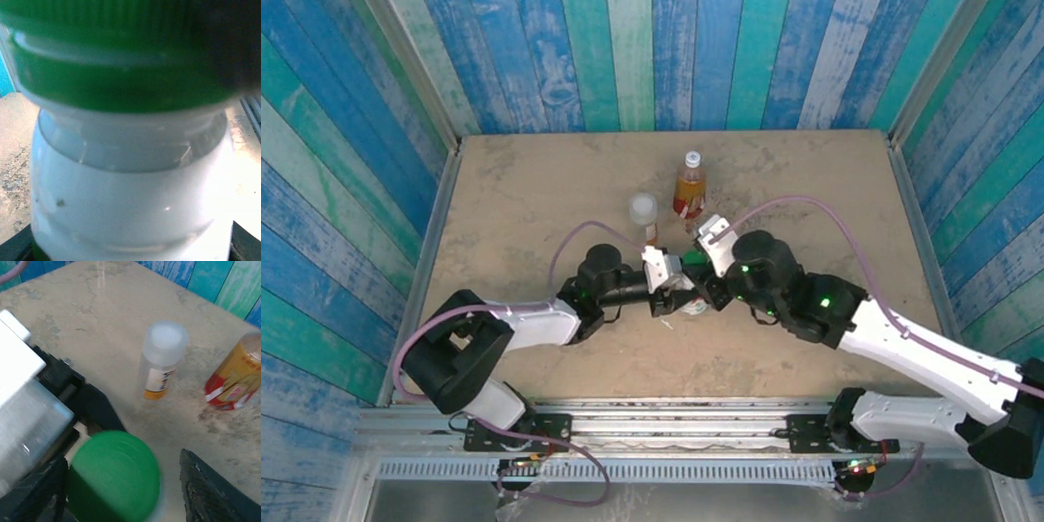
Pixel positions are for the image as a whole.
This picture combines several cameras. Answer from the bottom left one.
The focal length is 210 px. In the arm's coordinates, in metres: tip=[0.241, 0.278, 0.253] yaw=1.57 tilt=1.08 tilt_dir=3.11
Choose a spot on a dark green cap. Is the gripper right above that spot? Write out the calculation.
Dark green cap: at (115, 478)
Going straight down, the gripper lands at: (124, 462)
Offset right in the picture ≈ -0.004 m
Offset up in the picture ≈ -0.009 m
Picture right, in the arm's axes = (cos(yaw), sin(yaw)) = (cos(1.57), sin(1.57)) = (0.001, 1.000)
Picture up, in the arm's axes = (-sin(yaw), cos(yaw)) = (-1.000, 0.001)
Move = offset right * picture right + offset up * picture up = -0.004 * (0.001, 1.000) + (-0.009) * (-1.000, 0.001) = (0.009, -0.004) m
New position = tip + move = (0.241, 0.278) + (0.009, -0.004) = (0.250, 0.274) m
Distance to move = sqrt(0.009^2 + (-0.004)^2) = 0.010 m
Lined up (within 0.02 m)? 0.010 < 0.02, so yes
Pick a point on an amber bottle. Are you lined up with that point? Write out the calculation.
Amber bottle: at (243, 370)
Going straight down, the gripper lands at: (124, 462)
Offset right in the picture ≈ 0.180 m
Offset up in the picture ≈ 0.170 m
Picture right, in the arm's axes = (cos(yaw), sin(yaw)) = (cos(1.57), sin(1.57)) = (0.001, 1.000)
Picture up, in the arm's axes = (-sin(yaw), cos(yaw)) = (-1.000, 0.001)
Move = offset right * picture right + offset up * picture up = 0.180 * (0.001, 1.000) + 0.170 * (-1.000, 0.001) = (-0.170, 0.180) m
New position = tip + move = (0.241, 0.278) + (-0.170, 0.180) = (0.071, 0.458) m
Distance to move = sqrt((-0.170)^2 + 0.180^2) = 0.248 m
Lined up (within 0.02 m)? 0.248 >= 0.02, so no
